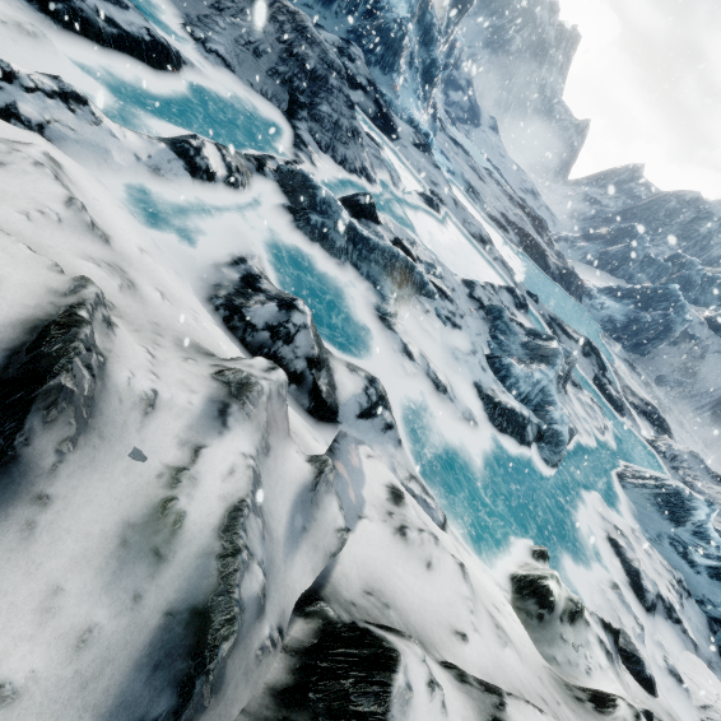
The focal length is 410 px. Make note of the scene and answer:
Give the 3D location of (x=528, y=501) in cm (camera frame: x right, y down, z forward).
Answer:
(320, 269, 789)

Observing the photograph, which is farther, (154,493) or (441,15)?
(441,15)

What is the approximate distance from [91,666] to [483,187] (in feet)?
109

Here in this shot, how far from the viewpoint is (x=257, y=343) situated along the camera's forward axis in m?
4.47

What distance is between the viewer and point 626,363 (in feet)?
97.6

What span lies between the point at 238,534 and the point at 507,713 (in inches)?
80.9

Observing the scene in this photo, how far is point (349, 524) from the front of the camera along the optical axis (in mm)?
3676

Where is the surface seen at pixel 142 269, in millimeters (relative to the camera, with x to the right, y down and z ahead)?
(-2120, -883, 3899)

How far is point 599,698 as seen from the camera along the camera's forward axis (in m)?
4.20

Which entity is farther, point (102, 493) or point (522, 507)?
point (522, 507)

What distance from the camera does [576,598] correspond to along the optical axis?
532 centimetres

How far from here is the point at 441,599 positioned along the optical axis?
3659mm

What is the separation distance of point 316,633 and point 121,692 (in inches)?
44.5

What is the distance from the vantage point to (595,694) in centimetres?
426

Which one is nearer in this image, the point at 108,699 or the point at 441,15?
the point at 108,699

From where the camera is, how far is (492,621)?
4102mm

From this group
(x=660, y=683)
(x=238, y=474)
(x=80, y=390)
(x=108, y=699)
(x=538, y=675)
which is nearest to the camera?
(x=108, y=699)

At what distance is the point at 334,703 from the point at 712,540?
13.2 meters

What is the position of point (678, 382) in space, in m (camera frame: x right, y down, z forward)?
(25.86, 1.82, 33.83)

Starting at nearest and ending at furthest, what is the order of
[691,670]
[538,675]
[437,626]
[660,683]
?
[437,626] < [538,675] < [660,683] < [691,670]

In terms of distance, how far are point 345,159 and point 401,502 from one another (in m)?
9.36

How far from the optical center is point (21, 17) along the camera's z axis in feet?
16.5

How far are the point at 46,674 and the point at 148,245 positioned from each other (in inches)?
154
